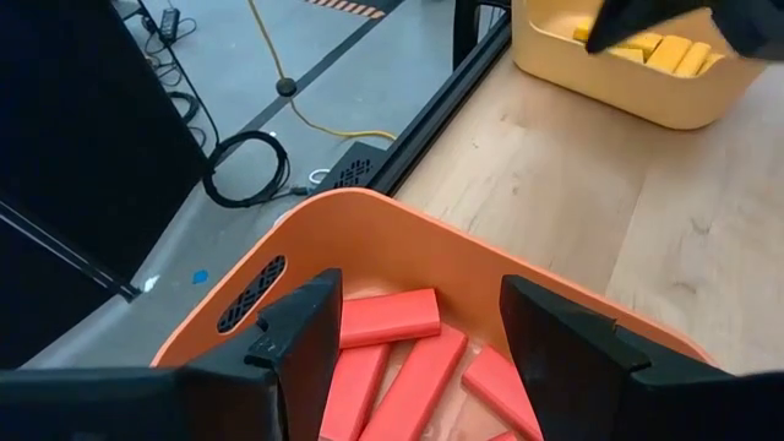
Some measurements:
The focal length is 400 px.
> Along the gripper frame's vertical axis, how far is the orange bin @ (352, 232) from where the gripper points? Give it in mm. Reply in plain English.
In the end effector's frame, the vertical correction needed to align with the orange bin @ (352, 232) is 27 mm down.
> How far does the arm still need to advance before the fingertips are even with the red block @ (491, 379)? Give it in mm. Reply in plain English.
Ignoring sideways offset, the red block @ (491, 379) is ahead of the fingertips along the tool axis by 72 mm.
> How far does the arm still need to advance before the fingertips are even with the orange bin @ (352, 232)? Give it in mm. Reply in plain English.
Ignoring sideways offset, the orange bin @ (352, 232) is ahead of the fingertips along the tool axis by 117 mm.
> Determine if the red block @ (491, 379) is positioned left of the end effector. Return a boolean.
False
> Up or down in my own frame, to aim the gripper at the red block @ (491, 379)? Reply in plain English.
To aim directly at the red block @ (491, 379), the end effector must shift, in its own frame, down.
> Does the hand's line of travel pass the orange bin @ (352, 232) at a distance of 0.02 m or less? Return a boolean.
False
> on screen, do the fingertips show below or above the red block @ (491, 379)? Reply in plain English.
The fingertips appear above the red block @ (491, 379) in the photo.
